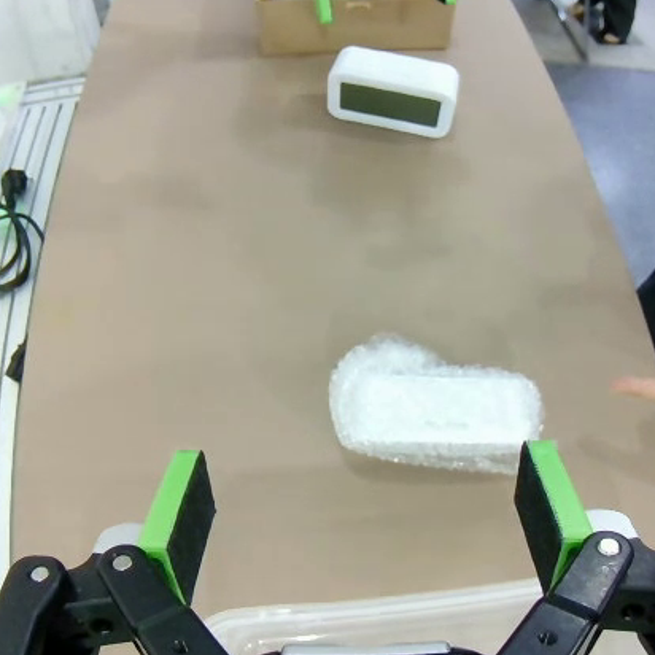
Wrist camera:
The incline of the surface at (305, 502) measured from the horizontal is 0°.
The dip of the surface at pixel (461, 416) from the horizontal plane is 11°.
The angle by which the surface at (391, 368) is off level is 12°.
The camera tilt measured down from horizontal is 65°.
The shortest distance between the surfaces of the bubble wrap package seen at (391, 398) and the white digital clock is 268 mm.
